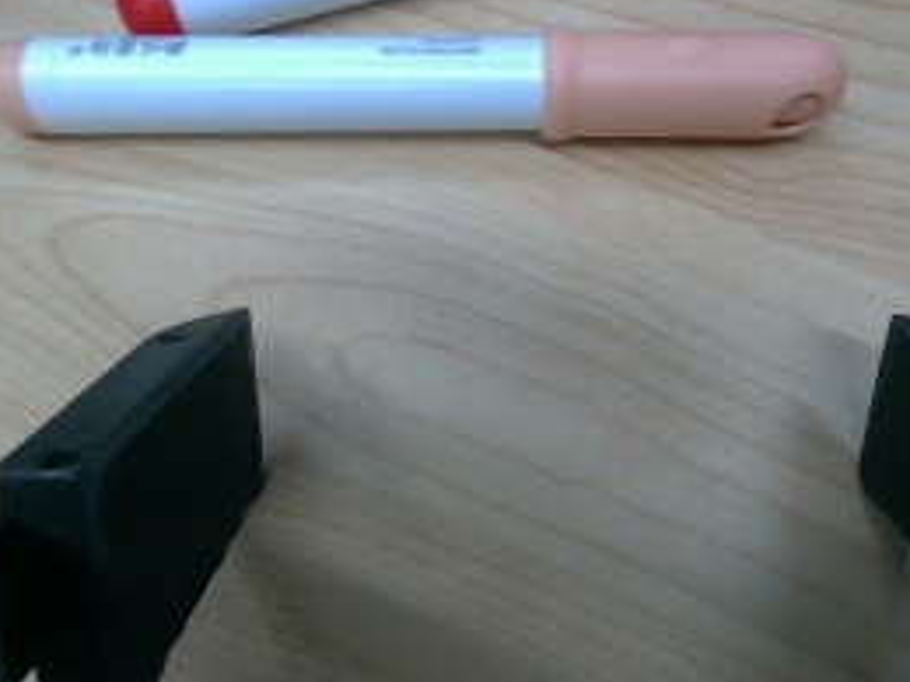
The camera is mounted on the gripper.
Quick one: depth of the peach-pink cap at (x=736, y=85)?
around 11.5 cm
To grasp the peach-pink cap at (x=736, y=85), what opening width is needed?
around 1.6 cm
How long is the peach-pink cap at (x=736, y=85) in reality?
around 4.6 cm
Distance of the peach-capped marker at (x=638, y=85) from the lens?
around 11.5 cm
